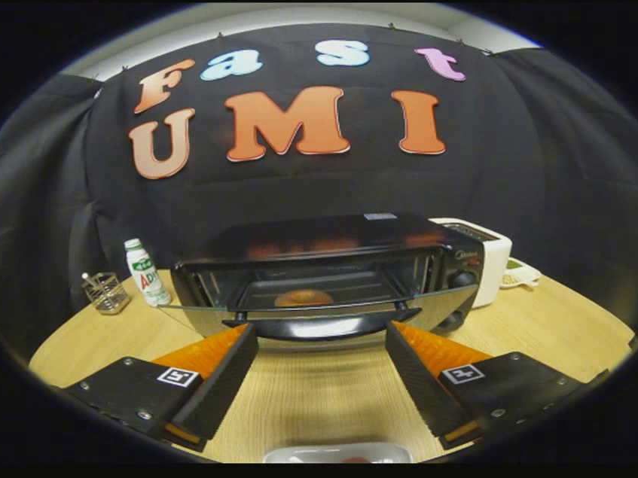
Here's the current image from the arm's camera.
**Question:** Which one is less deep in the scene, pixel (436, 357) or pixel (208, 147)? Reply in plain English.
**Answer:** In the depth comparison of pixel (436, 357) and pixel (208, 147), the closer one is pixel (436, 357).

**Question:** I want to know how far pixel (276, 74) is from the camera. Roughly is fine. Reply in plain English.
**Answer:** The camera sees pixel (276, 74) at a depth of 626 millimetres.

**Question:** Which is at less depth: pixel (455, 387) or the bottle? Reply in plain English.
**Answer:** From the camera's viewpoint, the closer of pixel (455, 387) and the bottle is pixel (455, 387).

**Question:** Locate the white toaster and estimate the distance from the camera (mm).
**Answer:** (490, 252), 313 millimetres

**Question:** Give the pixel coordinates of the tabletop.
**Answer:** (316, 391)

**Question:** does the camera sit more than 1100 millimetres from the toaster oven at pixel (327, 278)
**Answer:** Nope.

